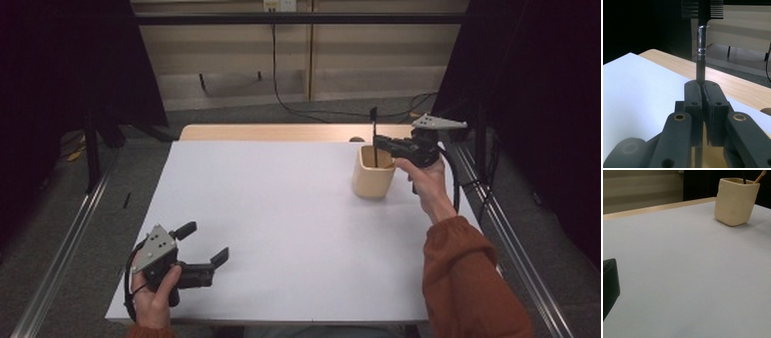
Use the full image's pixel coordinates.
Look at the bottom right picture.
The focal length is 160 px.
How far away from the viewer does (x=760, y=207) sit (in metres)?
0.629

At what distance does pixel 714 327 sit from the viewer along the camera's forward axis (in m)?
0.193

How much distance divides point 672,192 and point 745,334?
1829mm

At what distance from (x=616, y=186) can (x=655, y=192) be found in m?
0.398

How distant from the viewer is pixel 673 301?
0.218 m

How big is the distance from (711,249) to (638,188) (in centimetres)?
145.0

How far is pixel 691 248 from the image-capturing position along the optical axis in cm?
33.7

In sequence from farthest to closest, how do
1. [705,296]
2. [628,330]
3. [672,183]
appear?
[672,183]
[705,296]
[628,330]

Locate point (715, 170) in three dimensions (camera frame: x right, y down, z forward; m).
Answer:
(0.245, -0.717, 1.399)

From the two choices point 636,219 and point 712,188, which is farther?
point 712,188

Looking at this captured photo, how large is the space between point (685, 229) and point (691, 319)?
0.828ft

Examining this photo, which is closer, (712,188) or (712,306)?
(712,306)

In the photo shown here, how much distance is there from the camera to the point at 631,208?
1.594 m

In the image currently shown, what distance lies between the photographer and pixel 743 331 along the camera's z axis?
0.192 m

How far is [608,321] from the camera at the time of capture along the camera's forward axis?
0.605 feet

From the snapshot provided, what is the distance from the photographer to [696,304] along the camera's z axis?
0.218 m

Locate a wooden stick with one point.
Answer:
(760,176)

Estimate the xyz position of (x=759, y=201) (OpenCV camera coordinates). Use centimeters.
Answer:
(50.1, -36.2, 114.6)
